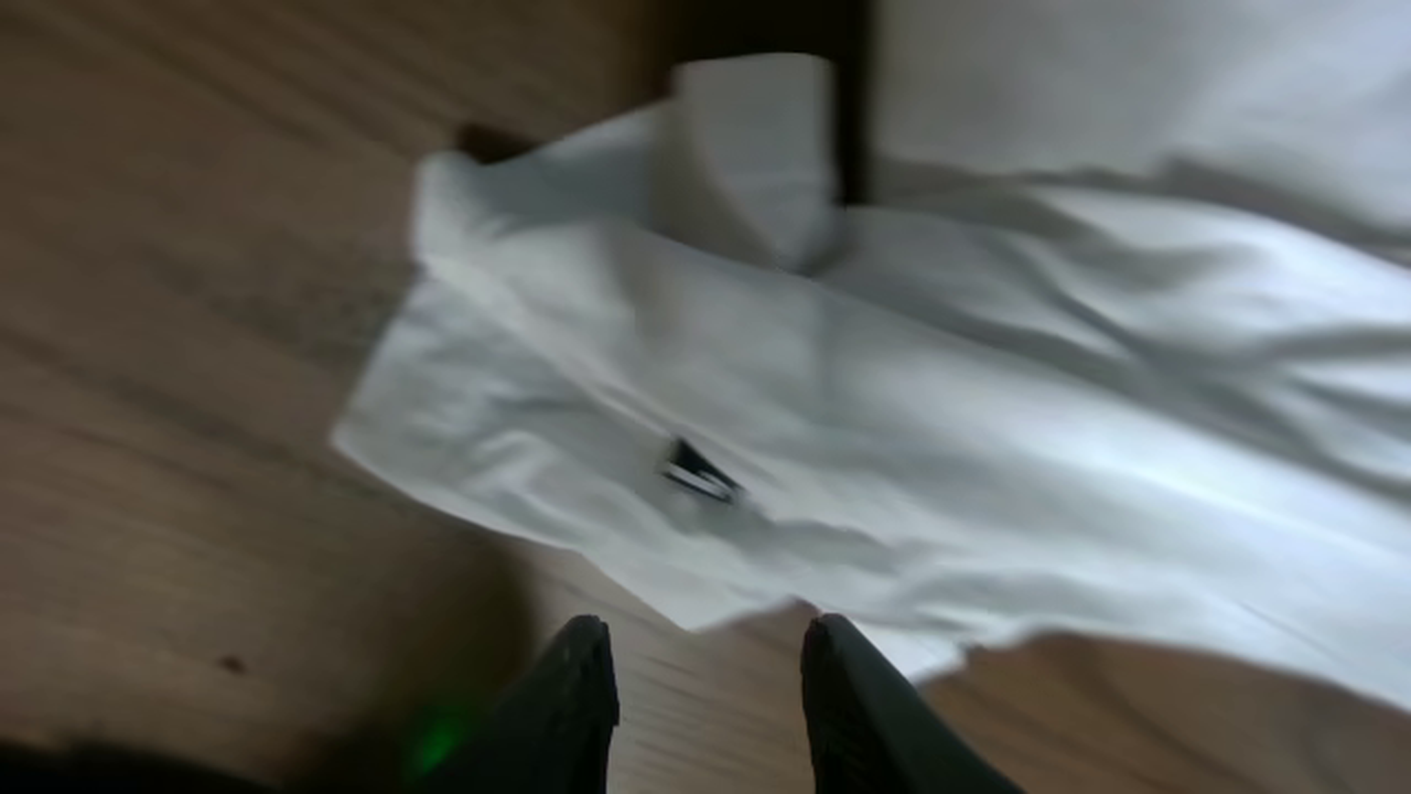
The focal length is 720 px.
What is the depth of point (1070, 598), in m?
0.191
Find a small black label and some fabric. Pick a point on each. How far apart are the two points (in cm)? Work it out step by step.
Small black label: at (688, 470), depth ~ 16.9 cm
Fabric: at (1050, 422), depth ~ 16.3 cm
Difference across the image ~ 8.4 cm
Depth difference = 16.9 - 16.3 = 0.6 cm
Straight-line distance = sqrt(difference across the image**2 + depth difference**2) = sqrt(8.4**2 + 0.6**2) = 8.4 cm
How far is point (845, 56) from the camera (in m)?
0.143
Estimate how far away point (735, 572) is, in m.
0.181
